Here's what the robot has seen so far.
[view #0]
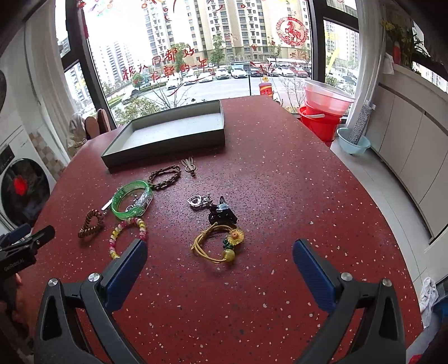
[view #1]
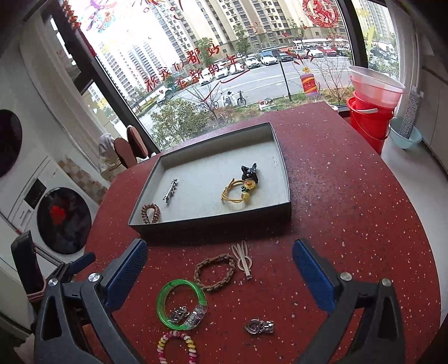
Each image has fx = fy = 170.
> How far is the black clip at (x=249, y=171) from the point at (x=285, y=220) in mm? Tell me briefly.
~103 mm
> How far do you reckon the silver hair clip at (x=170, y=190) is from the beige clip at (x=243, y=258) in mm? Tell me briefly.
~217 mm
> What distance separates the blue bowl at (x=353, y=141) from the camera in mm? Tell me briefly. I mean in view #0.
Roughly 1066 mm from the viewpoint.
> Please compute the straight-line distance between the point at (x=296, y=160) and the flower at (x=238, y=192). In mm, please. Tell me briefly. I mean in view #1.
~122 mm
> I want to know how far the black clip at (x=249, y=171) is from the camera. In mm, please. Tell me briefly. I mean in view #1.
Depth: 284 mm.
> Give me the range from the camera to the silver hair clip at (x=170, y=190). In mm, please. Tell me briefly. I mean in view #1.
That's 357 mm.
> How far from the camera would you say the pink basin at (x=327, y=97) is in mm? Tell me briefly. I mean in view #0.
The camera is 765 mm from the pink basin at (x=327, y=97).
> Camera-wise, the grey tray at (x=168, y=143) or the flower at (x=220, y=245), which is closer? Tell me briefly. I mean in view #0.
The flower sits closer.
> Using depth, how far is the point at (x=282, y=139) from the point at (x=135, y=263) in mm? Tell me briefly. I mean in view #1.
Around 346 mm.
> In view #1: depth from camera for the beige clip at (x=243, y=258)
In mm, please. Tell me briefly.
Roughly 210 mm from the viewpoint.
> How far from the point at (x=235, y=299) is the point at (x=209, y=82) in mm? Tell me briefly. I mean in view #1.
That's roughly 1134 mm.
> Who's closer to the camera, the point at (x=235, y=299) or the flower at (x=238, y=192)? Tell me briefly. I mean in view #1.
Pretty sure it's the point at (x=235, y=299).
